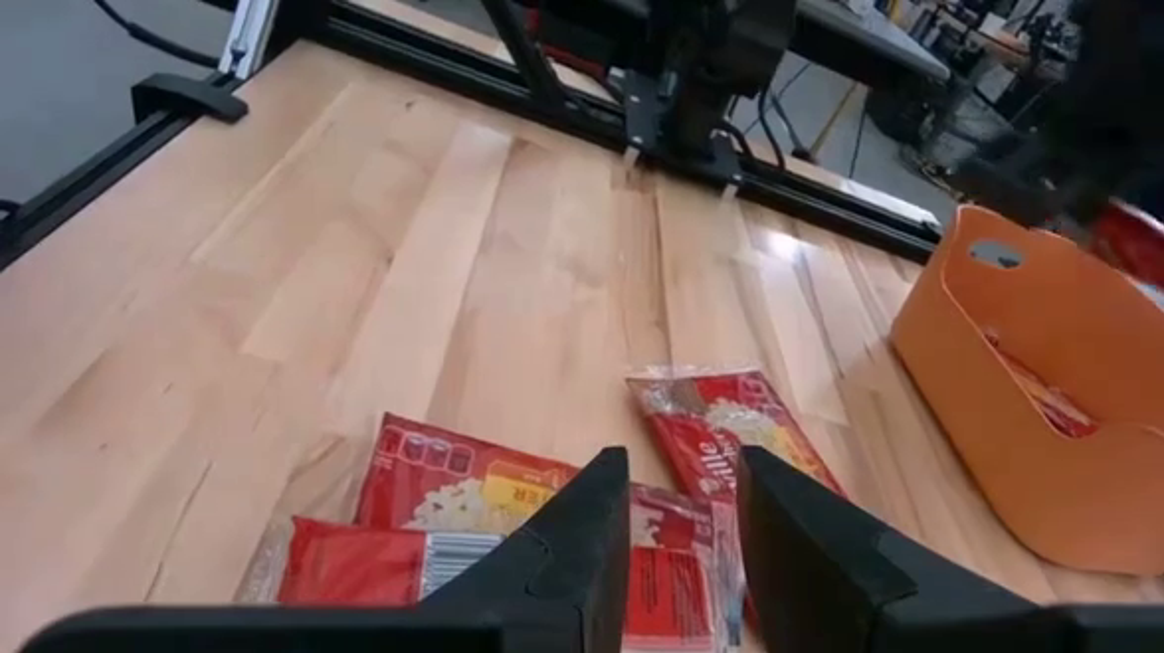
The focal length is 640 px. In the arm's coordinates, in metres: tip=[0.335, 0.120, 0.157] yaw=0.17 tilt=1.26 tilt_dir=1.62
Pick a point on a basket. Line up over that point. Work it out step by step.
Basket: at (1133, 497)
Going straight down, the gripper lands: below the picture
Offset right in the picture ≈ 0.332 m
Offset up in the picture ≈ 0.159 m
Picture right, in the arm's axes = (cos(yaw), sin(yaw)) = (cos(0.17), sin(0.17)) = (0.986, 0.169)
Picture up, in the arm's axes = (-sin(yaw), cos(yaw)) = (-0.169, 0.986)
Move = offset right · picture right + offset up · picture up = 0.332 · (0.986, 0.169) + 0.159 · (-0.169, 0.986) = (0.300, 0.213) m
New position = tip + move = (0.335, 0.120) + (0.300, 0.213) = (0.635, 0.333) m
Distance to move = √(0.300² + 0.213²) = 0.368 m
Lined up before moving (within 0.02 m)? 0.368 ≥ 0.02, so no
